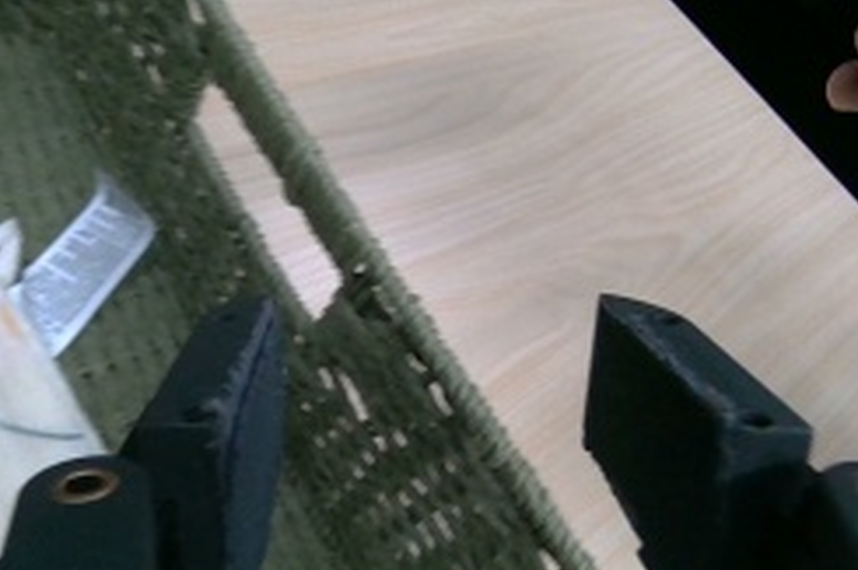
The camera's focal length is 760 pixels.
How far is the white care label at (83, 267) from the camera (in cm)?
28.9
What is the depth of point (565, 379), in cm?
35.8
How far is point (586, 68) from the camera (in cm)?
50.9
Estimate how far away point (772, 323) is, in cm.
44.5
